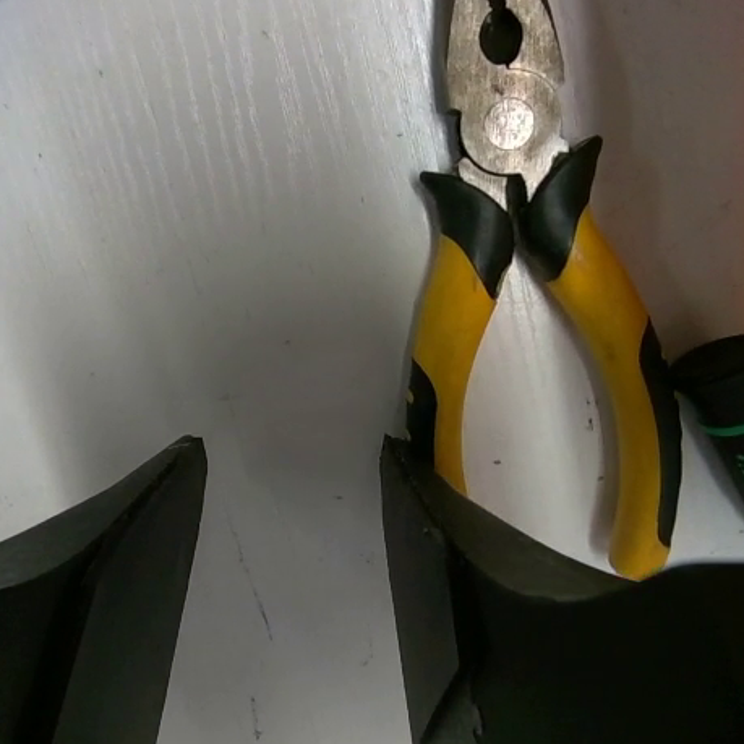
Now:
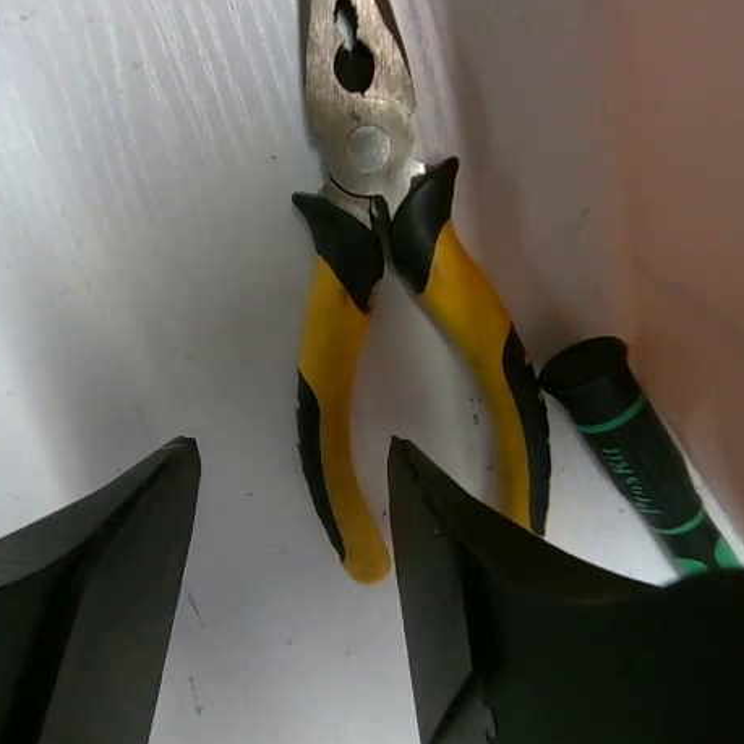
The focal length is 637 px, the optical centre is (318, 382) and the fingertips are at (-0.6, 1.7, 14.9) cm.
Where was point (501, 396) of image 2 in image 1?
[633, 392]
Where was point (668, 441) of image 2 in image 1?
out of view
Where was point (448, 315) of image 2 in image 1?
[582, 303]
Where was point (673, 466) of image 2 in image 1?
out of view
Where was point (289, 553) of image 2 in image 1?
[374, 563]
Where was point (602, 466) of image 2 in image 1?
[729, 476]
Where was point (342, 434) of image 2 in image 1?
[456, 431]
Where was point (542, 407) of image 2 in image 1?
[675, 405]
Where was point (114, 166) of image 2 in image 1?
[230, 138]
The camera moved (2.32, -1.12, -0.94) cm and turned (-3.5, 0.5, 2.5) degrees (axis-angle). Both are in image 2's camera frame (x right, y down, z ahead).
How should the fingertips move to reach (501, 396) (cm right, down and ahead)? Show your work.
In image 1: (633, 392)
Lens distortion: small
With the camera's turn undone = (633, 392) rotated by (3.5, -0.5, -2.5) degrees = (626, 340)
Shift in x = 626 - 501 = 125 px
Pixels from centre = 626 - 318 = 308 px
Depth = (focal length * move right - pixels from centre * move ahead) / shift = (637 * 2.32 - 308 * (-0.94)) / 125 = (1477.84 - (-289.52)) / 125 = 1767.36 / 125 = 14.1 cm
Right of the camera = (x - centre x) * depth / focal length = (501 - 318) * 14.1 / 637 = 4.1 cm
Down from the camera = (y - centre y) * depth / focal length = (396 - 382) * 14.1 / 637 = 0.3 cm
From the fingertips = (right, down, depth) - fingertips = (4.1, 0.3, 14.1) - (-0.6, 1.7, 14.9) = (4.7, -1.4, -0.8) cm
Is that point where the fingertips would close? maybe
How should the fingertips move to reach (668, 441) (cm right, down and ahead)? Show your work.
In image 1: out of view, so can't triangulate
Depth ~ 14.3 cm
Right of the camera = (x - centre x) * depth / focal length = (668 - 318) * 14.3 / 637 = 7.9 cm
Down from the camera = (y - centre y) * depth / focal length = (441 - 382) * 14.3 / 637 = 1.3 cm
From the fingertips = (right, down, depth) - fingertips = (7.9, 1.3, 14.3) - (-0.6, 1.7, 14.9) = (8.5, -0.4, -0.6) cm
Is that point where the fingertips would close? no
